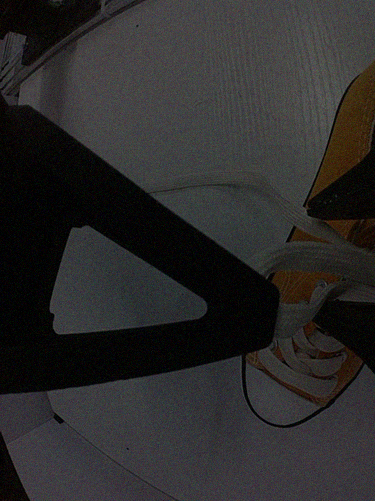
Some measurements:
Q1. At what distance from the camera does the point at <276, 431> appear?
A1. 0.205 meters.

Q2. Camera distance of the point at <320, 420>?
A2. 0.179 meters.

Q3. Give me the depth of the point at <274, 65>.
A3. 0.152 meters.

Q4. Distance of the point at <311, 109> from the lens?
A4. 0.148 meters.

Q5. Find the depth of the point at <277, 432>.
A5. 0.204 meters.

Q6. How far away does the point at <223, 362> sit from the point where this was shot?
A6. 0.224 meters.

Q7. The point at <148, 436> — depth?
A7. 0.315 meters.

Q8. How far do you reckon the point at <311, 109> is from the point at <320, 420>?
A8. 0.244 meters.

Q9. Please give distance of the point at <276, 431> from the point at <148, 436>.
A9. 0.197 meters.

